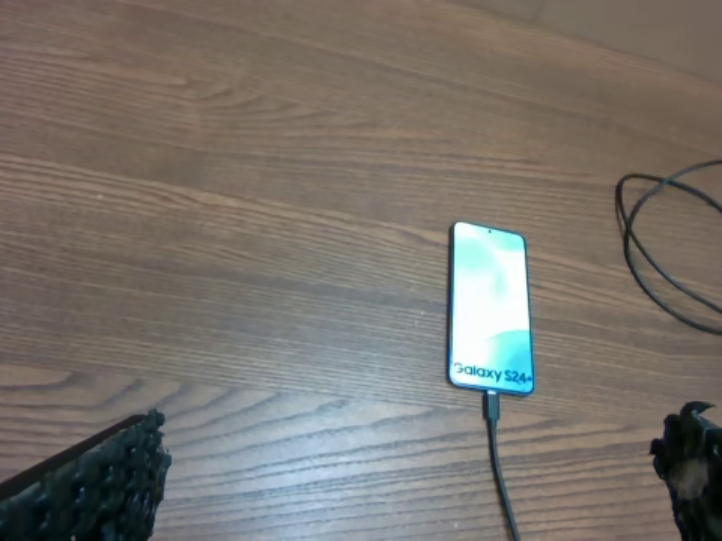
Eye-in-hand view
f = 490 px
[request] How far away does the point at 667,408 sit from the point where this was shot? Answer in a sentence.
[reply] I'd estimate 421 mm.
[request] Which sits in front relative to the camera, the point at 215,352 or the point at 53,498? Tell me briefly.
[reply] the point at 53,498
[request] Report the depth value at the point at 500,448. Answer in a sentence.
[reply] That's 372 mm.
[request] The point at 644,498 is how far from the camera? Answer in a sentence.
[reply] It's roughly 378 mm from the lens.
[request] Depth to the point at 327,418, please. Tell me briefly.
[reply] Around 355 mm.
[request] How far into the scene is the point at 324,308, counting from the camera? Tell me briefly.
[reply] Somewhere near 393 mm.
